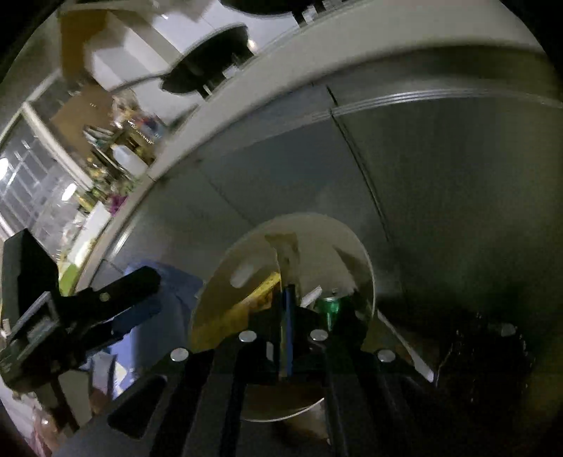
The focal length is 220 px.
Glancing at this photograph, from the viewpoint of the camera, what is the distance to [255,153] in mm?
303

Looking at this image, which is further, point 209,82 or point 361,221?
point 209,82

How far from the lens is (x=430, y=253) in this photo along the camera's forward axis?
0.835 feet

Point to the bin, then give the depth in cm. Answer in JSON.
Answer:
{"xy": [366, 267], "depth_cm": 15.3}

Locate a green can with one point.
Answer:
[331, 309]

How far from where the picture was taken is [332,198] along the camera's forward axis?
300 mm

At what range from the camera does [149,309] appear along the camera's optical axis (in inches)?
6.67

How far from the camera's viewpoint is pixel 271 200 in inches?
16.05

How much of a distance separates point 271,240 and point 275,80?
0.181m

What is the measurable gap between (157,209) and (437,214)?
850 millimetres

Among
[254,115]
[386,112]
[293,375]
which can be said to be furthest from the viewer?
[254,115]

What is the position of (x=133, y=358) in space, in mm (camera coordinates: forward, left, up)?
(201, 198, -157)

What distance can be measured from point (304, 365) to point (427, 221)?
0.233 m

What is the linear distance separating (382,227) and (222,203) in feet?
1.400

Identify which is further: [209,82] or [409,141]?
[209,82]

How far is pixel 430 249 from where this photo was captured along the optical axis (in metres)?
0.249

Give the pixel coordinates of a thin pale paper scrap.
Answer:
(285, 253)

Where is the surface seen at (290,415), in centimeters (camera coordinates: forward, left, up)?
(11.2, -0.5, -12.1)

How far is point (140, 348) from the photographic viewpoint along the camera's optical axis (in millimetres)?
227

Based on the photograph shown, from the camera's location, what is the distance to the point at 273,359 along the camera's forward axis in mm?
76
